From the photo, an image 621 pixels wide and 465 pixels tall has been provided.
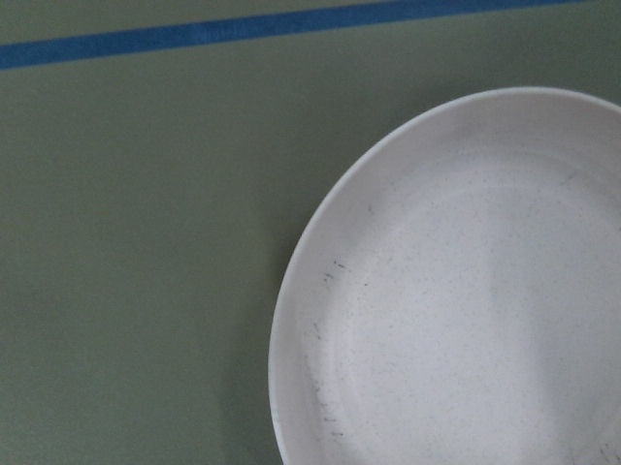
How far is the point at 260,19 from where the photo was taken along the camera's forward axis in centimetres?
20.1

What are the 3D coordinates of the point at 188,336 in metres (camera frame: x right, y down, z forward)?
(-0.054, 0.045, 0.199)

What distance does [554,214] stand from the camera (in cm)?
20.9

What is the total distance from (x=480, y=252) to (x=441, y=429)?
0.08m

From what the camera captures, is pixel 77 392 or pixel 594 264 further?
pixel 594 264

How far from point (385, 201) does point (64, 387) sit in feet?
0.52

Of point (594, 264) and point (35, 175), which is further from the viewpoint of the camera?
point (594, 264)

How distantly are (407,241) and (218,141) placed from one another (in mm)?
94

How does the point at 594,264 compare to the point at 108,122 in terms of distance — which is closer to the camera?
the point at 108,122

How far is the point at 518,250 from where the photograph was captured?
207mm

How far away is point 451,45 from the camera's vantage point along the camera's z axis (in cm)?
21.5

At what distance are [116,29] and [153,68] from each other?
22 millimetres

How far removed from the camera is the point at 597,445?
21.1 centimetres

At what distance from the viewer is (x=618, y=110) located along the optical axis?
0.18 meters

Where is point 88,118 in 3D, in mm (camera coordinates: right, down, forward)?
(-94, -49, 190)

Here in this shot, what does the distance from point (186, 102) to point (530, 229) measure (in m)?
0.17

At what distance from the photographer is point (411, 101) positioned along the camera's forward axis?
0.698 ft

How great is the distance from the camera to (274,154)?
7.98 inches

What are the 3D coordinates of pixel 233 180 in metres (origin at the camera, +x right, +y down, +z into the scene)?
(-0.034, -0.024, 0.200)

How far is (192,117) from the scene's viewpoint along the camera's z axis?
0.20m

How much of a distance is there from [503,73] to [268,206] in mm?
132
